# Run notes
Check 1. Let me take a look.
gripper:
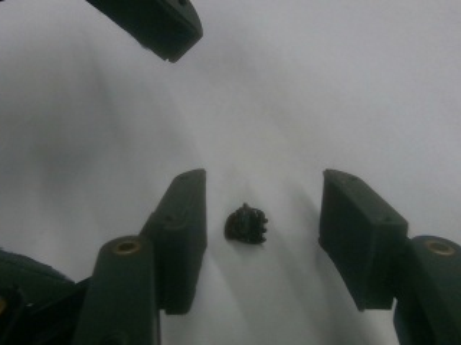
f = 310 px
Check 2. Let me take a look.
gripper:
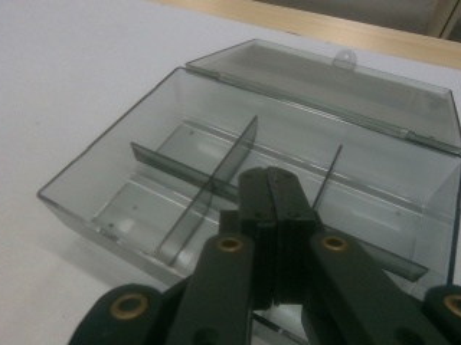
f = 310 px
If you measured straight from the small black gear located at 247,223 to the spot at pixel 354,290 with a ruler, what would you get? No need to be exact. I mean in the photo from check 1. 51 mm
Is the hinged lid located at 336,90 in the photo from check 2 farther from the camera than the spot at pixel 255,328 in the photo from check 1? Yes
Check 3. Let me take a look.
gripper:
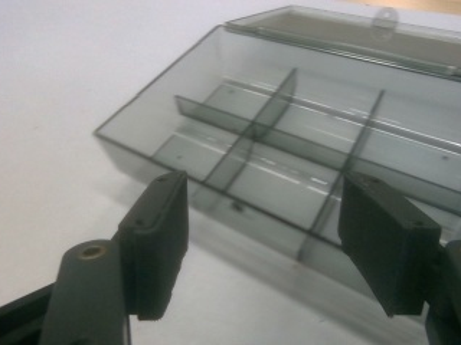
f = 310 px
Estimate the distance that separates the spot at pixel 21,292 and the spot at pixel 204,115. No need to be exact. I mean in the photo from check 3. 145 mm
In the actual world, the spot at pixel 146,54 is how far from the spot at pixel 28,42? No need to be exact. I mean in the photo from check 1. 84 mm
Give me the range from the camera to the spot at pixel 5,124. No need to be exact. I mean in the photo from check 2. 255 mm
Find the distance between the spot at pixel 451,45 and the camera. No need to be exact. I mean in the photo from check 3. 248 mm
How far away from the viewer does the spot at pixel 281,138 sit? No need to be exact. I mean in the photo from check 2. 223 mm
